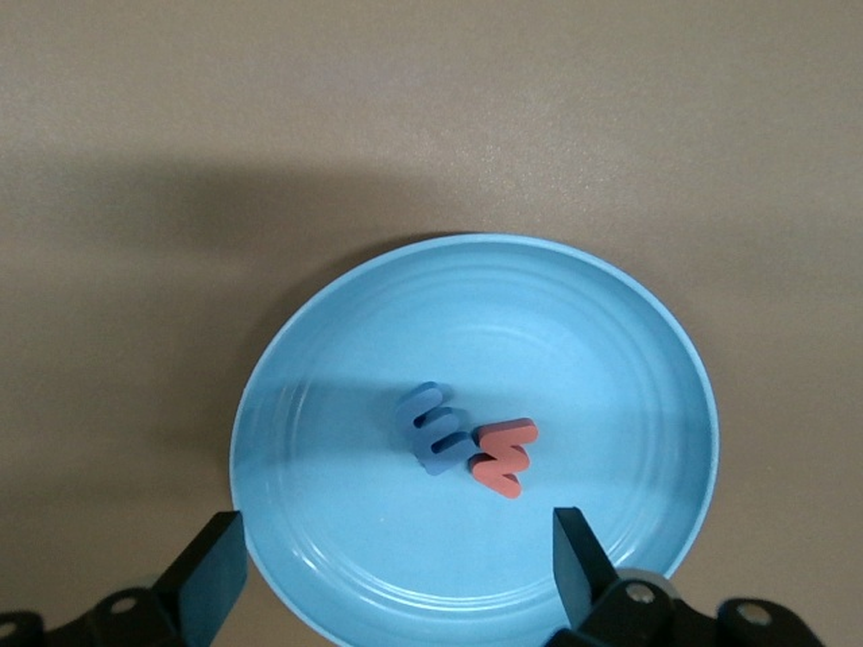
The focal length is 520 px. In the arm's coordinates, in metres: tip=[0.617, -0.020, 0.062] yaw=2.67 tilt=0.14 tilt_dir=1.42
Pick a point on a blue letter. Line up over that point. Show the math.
Blue letter: at (436, 427)
Where the gripper would land: (401, 436)
Error right in the picture ≈ 0.014 m
Error up in the picture ≈ 0.004 m
Picture right, in the arm's axes = (cos(yaw), sin(yaw)) = (cos(2.67), sin(2.67)) = (-0.891, 0.454)
Picture up, in the arm's axes = (-sin(yaw), cos(yaw)) = (-0.454, -0.891)
Move = error right × picture right + error up × picture up = 0.014 × (-0.891, 0.454) + 0.004 × (-0.454, -0.891) = (-0.014, 0.003) m
Target = tip + move = (0.617, -0.020) + (-0.014, 0.003) = (0.603, -0.017) m
Length of the move = √((-0.014)² + 0.003²) = 0.014 m
Already lined up (within 0.02 m)? 0.014 < 0.02, so yes
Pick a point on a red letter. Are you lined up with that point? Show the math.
Red letter: at (503, 454)
Where the gripper would land: (401, 436)
Error right in the picture ≈ 0.043 m
Error up in the picture ≈ -0.009 m
Picture right, in the arm's axes = (cos(yaw), sin(yaw)) = (cos(2.67), sin(2.67)) = (-0.891, 0.454)
Picture up, in the arm's axes = (-sin(yaw), cos(yaw)) = (-0.454, -0.891)
Move = error right × picture right + error up × picture up = 0.043 × (-0.891, 0.454) + (-0.009) × (-0.454, -0.891) = (-0.034, 0.028) m
Target = tip + move = (0.617, -0.020) + (-0.034, 0.028) = (0.583, 0.008) m
Length of the move = √((-0.034)² + 0.028²) = 0.044 m
Lined up (within 0.02 m)? 0.044 ≥ 0.02, so no
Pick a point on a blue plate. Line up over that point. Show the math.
Blue plate: at (337, 539)
Where the gripper would land: (401, 436)
Error right in the picture ≈ -0.030 m
Error up in the picture ≈ -0.050 m
Picture right, in the arm's axes = (cos(yaw), sin(yaw)) = (cos(2.67), sin(2.67)) = (-0.891, 0.454)
Picture up, in the arm's axes = (-sin(yaw), cos(yaw)) = (-0.454, -0.891)
Move = error right × picture right + error up × picture up = -0.030 × (-0.891, 0.454) + (-0.050) × (-0.454, -0.891) = (0.049, 0.031) m
Target = tip + move = (0.617, -0.020) + (0.049, 0.031) = (0.666, 0.011) m
Length of the move = √(0.049² + 0.031²) = 0.058 m
Already lined up (within 0.02 m)? 0.058 ≥ 0.02, so no
